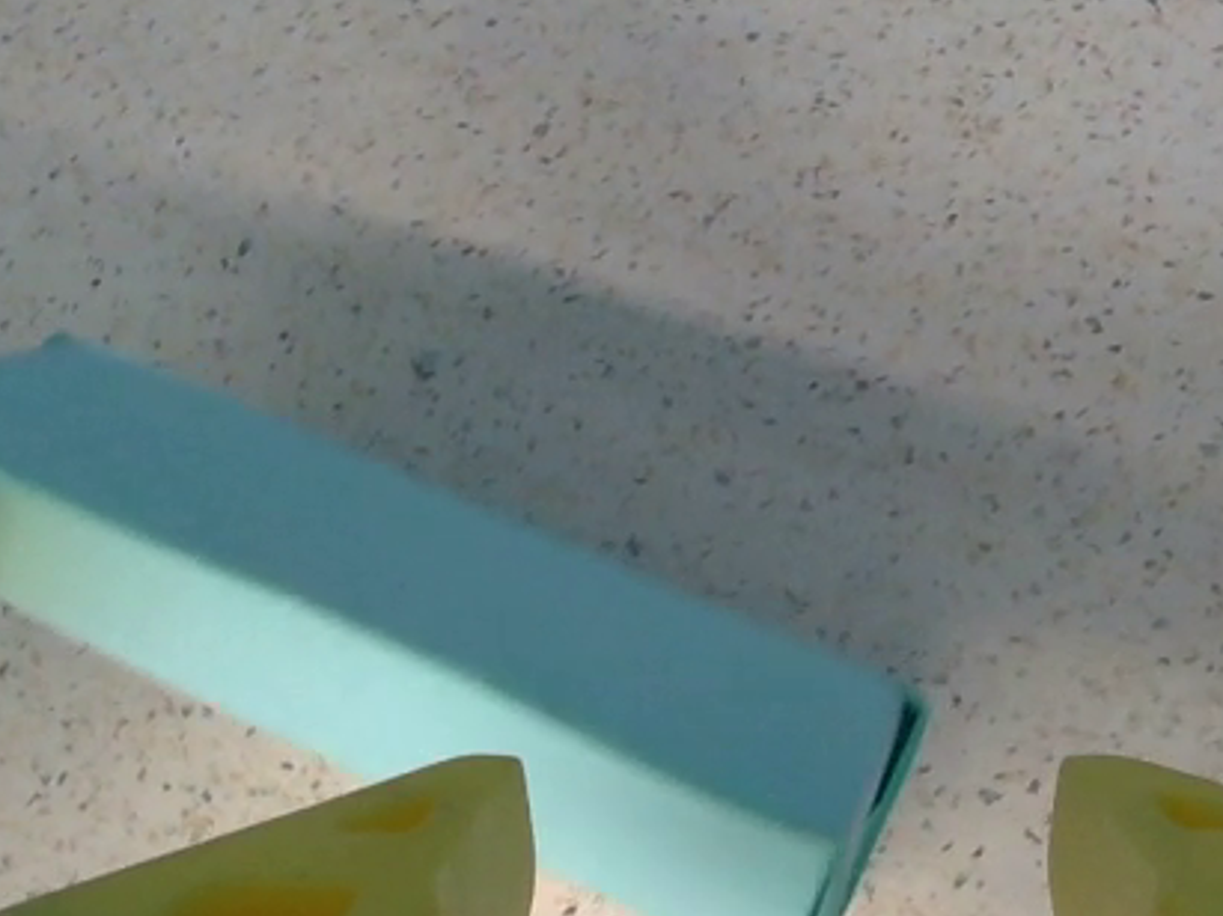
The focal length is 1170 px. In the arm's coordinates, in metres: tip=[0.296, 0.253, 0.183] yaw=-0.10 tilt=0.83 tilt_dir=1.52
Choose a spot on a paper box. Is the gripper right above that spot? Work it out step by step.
Paper box: at (412, 623)
Where the gripper would land: (817, 819)
Gap right in the image ≈ -0.056 m
Gap up in the image ≈ 0.026 m
Image right, in the arm's axes = (cos(yaw), sin(yaw)) = (cos(-0.10), sin(-0.10)) = (0.995, -0.100)
Image up, in the arm's axes = (-sin(yaw), cos(yaw)) = (0.100, 0.995)
Move = gap right × image right + gap up × image up = -0.056 × (0.995, -0.100) + 0.026 × (0.100, 0.995) = (-0.053, 0.031) m
New position = tip + move = (0.296, 0.253) + (-0.053, 0.031) = (0.243, 0.284) m
Distance to move = √((-0.053)² + 0.031²) = 0.061 m
Lined up (within 0.02 m)? 0.061 ≥ 0.02, so no
